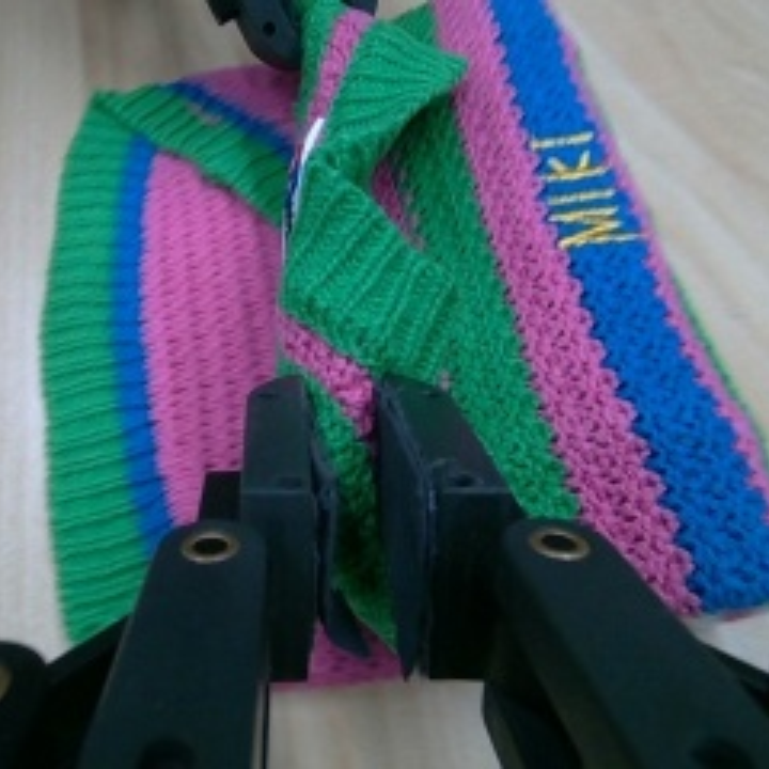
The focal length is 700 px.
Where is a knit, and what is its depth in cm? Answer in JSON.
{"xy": [450, 264], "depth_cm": 14.1}
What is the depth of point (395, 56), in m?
0.148
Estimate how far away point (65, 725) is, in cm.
5.9
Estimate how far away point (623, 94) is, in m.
0.208
